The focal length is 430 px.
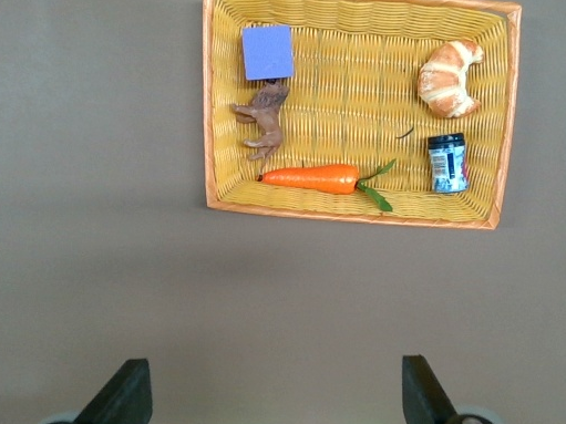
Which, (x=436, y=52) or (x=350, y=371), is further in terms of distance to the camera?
(x=350, y=371)

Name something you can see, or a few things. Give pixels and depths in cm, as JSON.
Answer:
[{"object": "tray", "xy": [348, 84], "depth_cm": 59.0}]

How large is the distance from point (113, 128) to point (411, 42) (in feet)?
1.426

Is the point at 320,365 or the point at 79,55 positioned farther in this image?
the point at 320,365

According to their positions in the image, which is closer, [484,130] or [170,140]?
[484,130]

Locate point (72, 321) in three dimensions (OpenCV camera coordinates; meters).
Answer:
(-0.326, 0.170, 0.681)

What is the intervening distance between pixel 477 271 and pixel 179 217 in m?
0.452

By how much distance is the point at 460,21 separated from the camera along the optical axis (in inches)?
20.83

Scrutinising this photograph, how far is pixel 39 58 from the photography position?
2.005ft

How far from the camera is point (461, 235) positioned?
0.620 m

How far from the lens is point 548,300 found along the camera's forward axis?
63.0cm

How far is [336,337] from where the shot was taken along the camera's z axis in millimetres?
661

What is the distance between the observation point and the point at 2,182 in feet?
2.123

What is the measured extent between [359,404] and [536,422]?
28.9 cm

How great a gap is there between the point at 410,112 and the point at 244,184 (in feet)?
0.835

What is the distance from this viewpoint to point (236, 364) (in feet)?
2.227

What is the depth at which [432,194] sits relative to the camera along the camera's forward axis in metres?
0.606

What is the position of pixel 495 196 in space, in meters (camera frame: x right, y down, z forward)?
(0.284, -0.021, 0.556)
